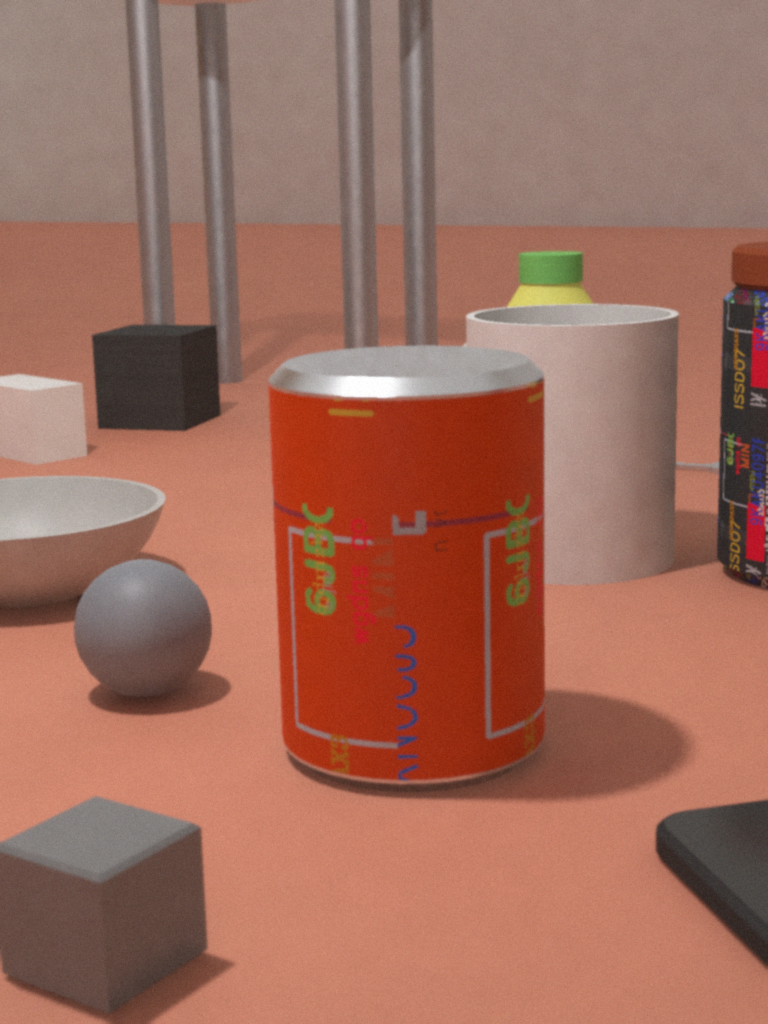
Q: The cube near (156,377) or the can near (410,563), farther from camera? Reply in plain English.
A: The cube is further away.
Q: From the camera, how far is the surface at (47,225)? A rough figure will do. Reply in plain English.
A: 412 centimeters, roughly.
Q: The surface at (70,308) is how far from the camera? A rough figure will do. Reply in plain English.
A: Its depth is about 179 centimeters.
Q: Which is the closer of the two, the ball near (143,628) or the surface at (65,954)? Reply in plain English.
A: The surface at (65,954) is closest.
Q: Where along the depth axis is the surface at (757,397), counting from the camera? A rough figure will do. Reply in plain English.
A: It's roughly 58 centimeters from the lens.
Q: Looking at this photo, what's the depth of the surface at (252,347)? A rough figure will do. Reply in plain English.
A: Roughly 139 centimeters from the viewpoint.
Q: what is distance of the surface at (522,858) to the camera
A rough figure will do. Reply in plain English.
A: 37 centimeters from the camera.
